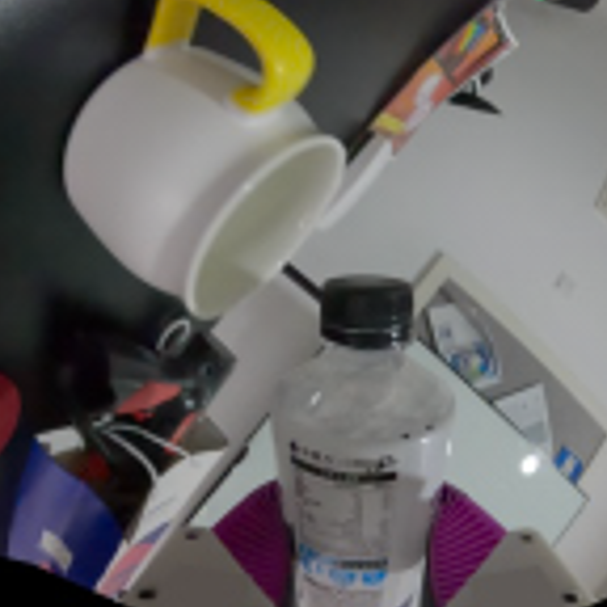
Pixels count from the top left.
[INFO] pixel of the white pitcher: (191, 170)
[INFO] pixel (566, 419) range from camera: 1060 mm
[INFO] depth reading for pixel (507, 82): 1295 mm
